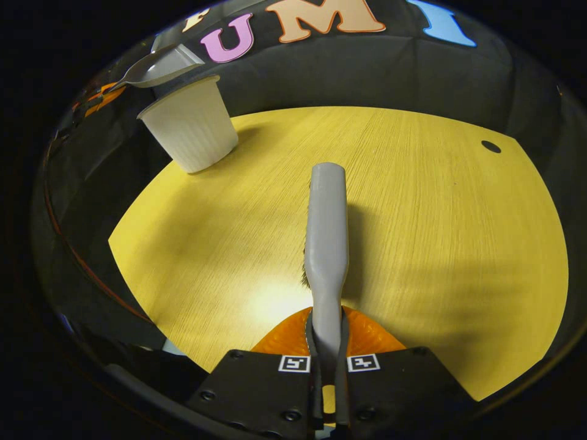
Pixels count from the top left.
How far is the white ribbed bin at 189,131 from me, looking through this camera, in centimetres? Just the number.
24.4

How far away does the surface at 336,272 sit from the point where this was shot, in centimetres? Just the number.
10.8

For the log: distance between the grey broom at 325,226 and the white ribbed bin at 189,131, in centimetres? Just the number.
27.4

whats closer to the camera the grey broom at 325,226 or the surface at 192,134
grey broom at 325,226

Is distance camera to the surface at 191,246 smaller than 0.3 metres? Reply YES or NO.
YES

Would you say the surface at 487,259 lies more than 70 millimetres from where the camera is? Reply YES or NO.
YES

